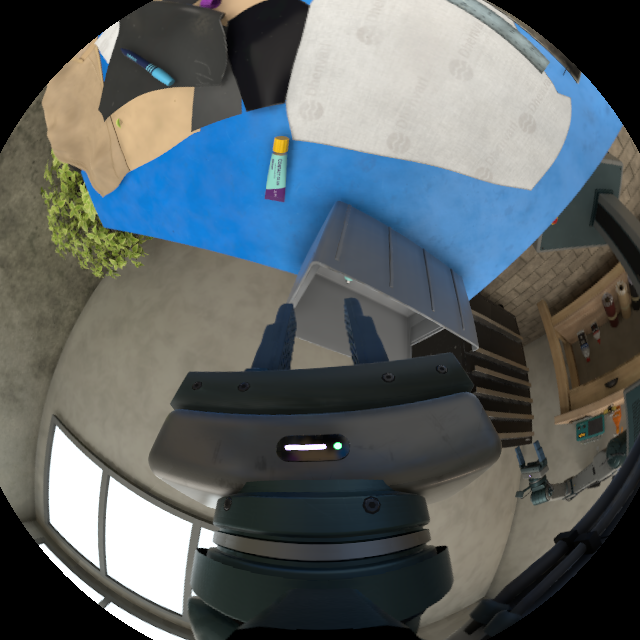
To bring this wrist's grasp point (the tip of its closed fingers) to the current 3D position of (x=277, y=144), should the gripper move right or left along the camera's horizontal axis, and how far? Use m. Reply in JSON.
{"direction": "left", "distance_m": 0.045}

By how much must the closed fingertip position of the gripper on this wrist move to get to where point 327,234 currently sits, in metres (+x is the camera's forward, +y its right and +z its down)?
(0.032, 0.007, -0.075)

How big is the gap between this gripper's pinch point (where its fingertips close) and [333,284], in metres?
0.21

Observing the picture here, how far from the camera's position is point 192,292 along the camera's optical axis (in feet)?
3.70

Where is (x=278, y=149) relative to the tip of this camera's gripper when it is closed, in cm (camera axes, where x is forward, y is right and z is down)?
(1.6, -4.4, -17.7)

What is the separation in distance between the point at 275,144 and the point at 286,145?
0.039 feet

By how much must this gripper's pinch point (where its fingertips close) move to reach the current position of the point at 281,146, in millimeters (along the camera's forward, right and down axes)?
(14, -41, -179)

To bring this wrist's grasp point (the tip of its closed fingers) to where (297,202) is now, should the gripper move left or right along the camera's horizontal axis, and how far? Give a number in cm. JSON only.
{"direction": "left", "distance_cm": 2.9}

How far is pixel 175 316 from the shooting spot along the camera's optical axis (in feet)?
3.39

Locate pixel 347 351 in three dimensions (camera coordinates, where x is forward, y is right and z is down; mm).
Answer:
(322, 41, 47)

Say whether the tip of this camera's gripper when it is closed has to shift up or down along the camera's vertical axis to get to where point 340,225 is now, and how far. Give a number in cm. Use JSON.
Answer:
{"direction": "up", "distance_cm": 9.3}

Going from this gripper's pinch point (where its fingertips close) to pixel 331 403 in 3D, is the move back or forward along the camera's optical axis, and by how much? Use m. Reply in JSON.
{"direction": "back", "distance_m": 0.101}

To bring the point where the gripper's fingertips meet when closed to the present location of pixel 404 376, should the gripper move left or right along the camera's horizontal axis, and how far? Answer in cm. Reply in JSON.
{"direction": "right", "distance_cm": 2.9}

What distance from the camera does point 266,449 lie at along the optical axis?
49 millimetres

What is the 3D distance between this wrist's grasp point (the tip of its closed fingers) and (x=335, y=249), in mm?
65

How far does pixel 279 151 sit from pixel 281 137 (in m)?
0.02

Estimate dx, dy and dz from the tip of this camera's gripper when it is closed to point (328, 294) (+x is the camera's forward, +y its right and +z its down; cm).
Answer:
(18.8, 1.4, -3.6)

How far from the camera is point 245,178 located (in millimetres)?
232

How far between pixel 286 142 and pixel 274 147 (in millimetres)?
15

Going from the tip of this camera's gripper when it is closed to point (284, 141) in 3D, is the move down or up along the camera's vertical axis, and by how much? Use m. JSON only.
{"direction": "up", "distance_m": 0.182}
